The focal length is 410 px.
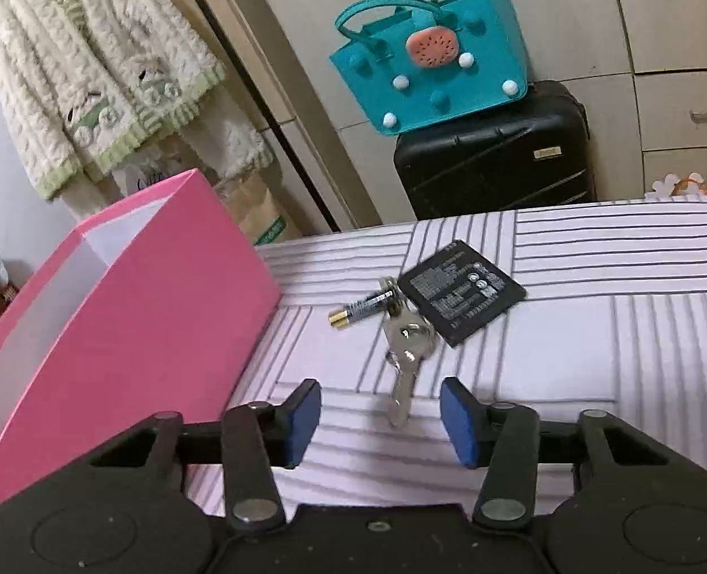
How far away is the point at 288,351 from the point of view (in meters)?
0.257

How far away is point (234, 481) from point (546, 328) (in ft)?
0.557

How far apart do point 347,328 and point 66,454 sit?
173 millimetres

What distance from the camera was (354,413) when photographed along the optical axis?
7.94 inches

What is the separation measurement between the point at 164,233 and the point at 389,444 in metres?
0.163

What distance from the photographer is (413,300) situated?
0.772 feet

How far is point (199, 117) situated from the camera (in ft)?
3.553

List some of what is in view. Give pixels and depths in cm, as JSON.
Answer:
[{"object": "AA battery", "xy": [361, 310], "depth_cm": 24.7}, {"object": "box", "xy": [118, 310], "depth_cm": 18.8}, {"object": "black suitcase", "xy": [497, 157], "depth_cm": 67.0}, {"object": "bed", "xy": [637, 332], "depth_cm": 16.1}, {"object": "flat black phone battery", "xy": [459, 292], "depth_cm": 22.0}, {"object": "teal felt bag", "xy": [434, 61], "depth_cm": 60.5}]

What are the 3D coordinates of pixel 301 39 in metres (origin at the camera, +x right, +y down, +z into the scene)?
(-0.128, -0.571, 0.838)

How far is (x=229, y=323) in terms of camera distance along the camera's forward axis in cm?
25.6

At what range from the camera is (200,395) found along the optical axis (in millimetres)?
231

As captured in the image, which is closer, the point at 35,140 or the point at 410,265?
the point at 410,265

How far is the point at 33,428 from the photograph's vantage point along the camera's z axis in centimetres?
13.9

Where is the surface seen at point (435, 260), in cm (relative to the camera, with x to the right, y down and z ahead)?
(4.9, -1.6, 24.9)

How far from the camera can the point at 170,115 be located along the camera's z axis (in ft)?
3.101

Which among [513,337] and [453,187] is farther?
[453,187]

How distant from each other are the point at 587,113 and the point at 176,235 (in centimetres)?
86.8

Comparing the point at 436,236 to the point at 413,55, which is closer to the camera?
the point at 436,236
